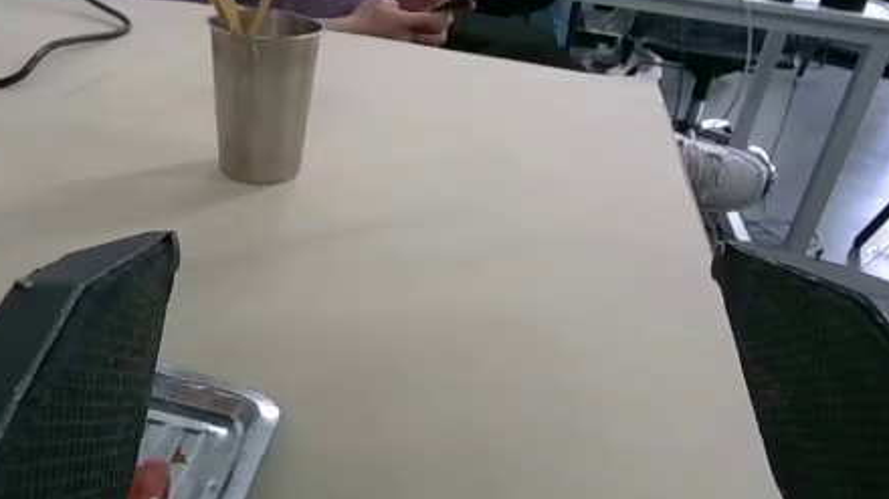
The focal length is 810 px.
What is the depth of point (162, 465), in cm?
23.7
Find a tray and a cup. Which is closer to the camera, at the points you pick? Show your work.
Tray: pixel (211, 429), depth ≈ 25.7 cm
Cup: pixel (263, 75), depth ≈ 41.8 cm
Depths: 25.7 < 41.8
Answer: tray
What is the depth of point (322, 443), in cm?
26.3
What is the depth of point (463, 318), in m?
0.34
